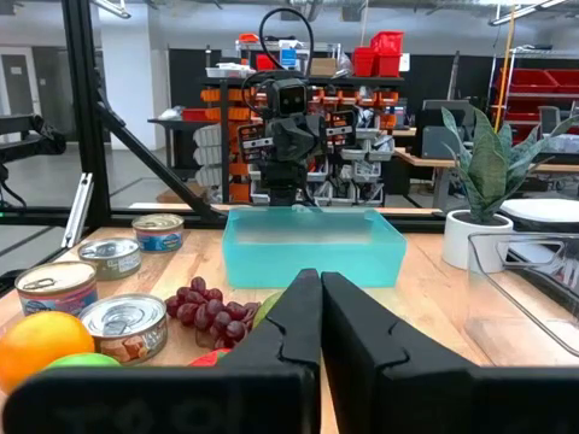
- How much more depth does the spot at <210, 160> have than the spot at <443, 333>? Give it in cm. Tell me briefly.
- Approximately 230 centimetres.
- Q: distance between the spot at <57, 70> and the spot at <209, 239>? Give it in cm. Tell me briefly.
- About 476 centimetres.
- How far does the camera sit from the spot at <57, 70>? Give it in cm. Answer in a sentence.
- The depth is 437 centimetres.
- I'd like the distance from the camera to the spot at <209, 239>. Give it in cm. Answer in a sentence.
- I'd estimate 71 centimetres.
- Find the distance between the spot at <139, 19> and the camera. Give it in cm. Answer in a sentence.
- It's roughly 445 centimetres from the lens.
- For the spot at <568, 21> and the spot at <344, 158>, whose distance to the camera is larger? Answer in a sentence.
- That would be the spot at <568, 21>.
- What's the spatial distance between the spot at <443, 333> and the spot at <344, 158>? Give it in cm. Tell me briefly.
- roughly 192 centimetres
